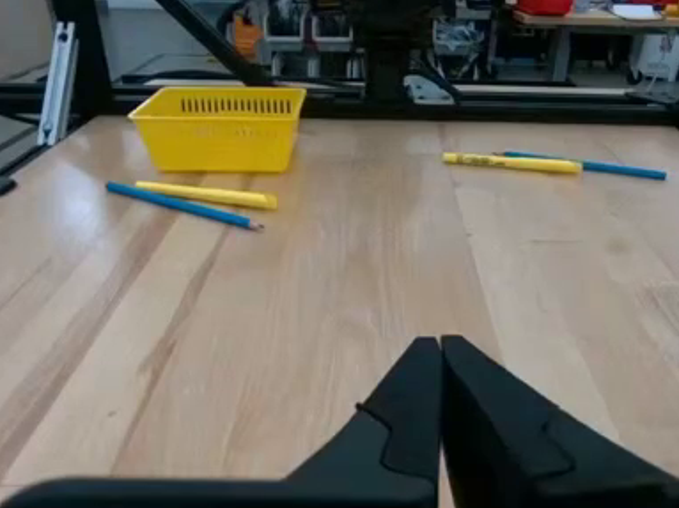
**what is distance of the spot at (456, 202) to the camera**
499mm.

**what is distance of the spot at (289, 186) to the camera**
530mm.

**what is distance of the spot at (403, 184) to the camera**
532mm.

